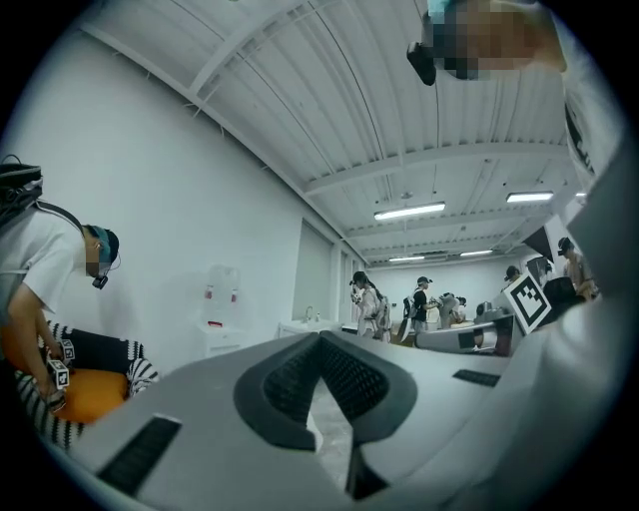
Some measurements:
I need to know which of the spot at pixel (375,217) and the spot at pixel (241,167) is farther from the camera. the spot at pixel (375,217)
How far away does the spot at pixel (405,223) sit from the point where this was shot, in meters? 2.80 m or so.
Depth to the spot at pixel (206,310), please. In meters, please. It's roughly 0.89 m from the lens.
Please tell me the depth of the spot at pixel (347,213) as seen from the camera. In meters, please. It's about 3.04 m away.
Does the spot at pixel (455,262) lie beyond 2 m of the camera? Yes.
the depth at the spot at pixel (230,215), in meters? Somewhere near 1.35 m.
